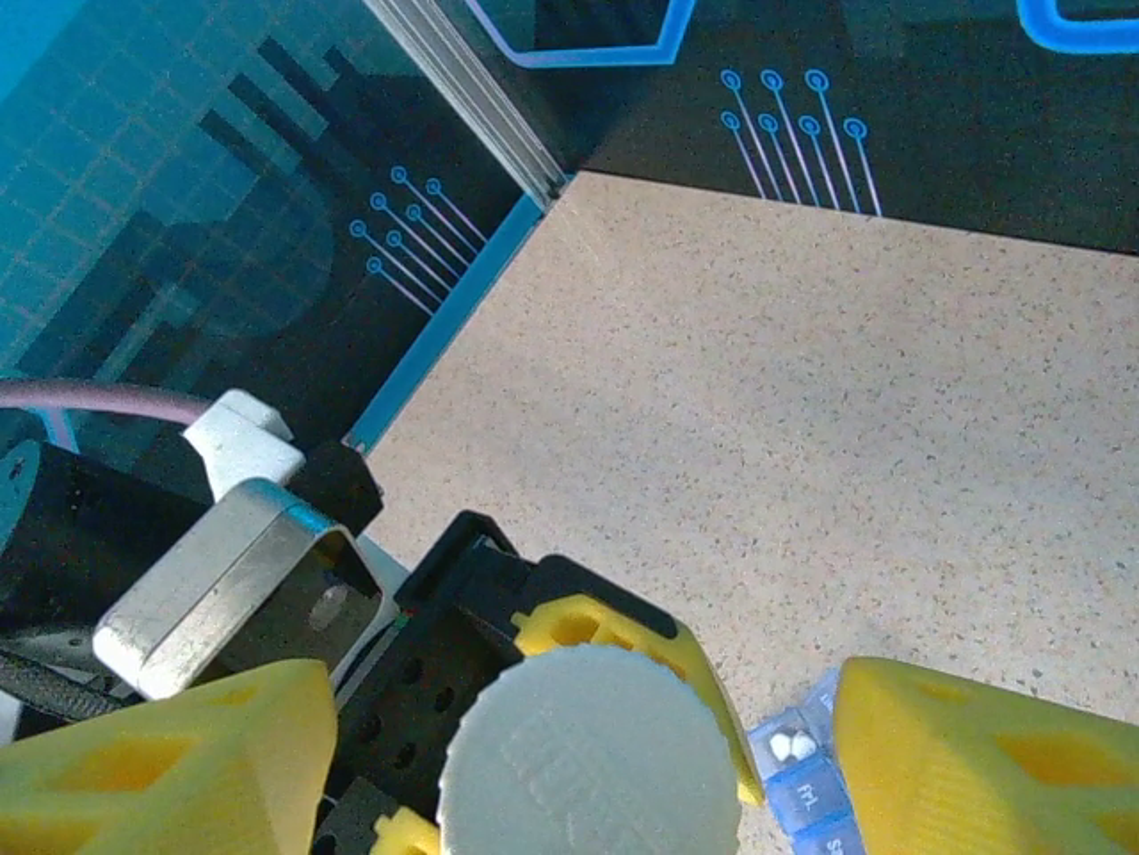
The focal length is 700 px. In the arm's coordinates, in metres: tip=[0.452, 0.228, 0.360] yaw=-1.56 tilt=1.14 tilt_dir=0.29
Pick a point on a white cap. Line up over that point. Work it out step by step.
White cap: pixel (588, 752)
Going straight down, the gripper lands at: (598, 700)
Error right in the image ≈ -0.002 m
Error up in the image ≈ -0.007 m
Image right, in the arm's axes = (cos(yaw), sin(yaw)) = (cos(-1.56), sin(-1.56)) = (0.011, -1.000)
Image up, in the arm's axes = (-sin(yaw), cos(yaw)) = (1.000, 0.011)
Move = error right · image right + error up · image up = -0.002 · (0.011, -1.000) + (-0.007) · (1.000, 0.011) = (-0.007, 0.002) m
Goal = tip + move = (0.452, 0.228) + (-0.007, 0.002) = (0.445, 0.230) m
Length of the move = √((-0.007)² + 0.002²) = 0.007 m
Lined up already (within 0.02 m)? 0.007 < 0.02, so yes
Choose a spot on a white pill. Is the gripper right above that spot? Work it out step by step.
White pill: pixel (805, 747)
Going straight down, the gripper lands at: (598, 700)
Error right in the image ≈ -0.054 m (measured in the arm's xy plane; from this camera angle, the point appears right of the landing spot)
Error up in the image ≈ 0.052 m (measured in the arm's xy plane; from this camera angle, the point appears below the landing spot)
Image right, in the arm's axes = (cos(yaw), sin(yaw)) = (cos(-1.56), sin(-1.56)) = (0.011, -1.000)
Image up, in the arm's axes = (-sin(yaw), cos(yaw)) = (1.000, 0.011)
Move = error right · image right + error up · image up = -0.054 · (0.011, -1.000) + 0.052 · (1.000, 0.011) = (0.051, 0.055) m
Goal = tip + move = (0.452, 0.228) + (0.051, 0.055) = (0.503, 0.283) m
Length of the move = √(0.051² + 0.055²) = 0.075 m
Lined up (within 0.02 m)? 0.075 ≥ 0.02, so no
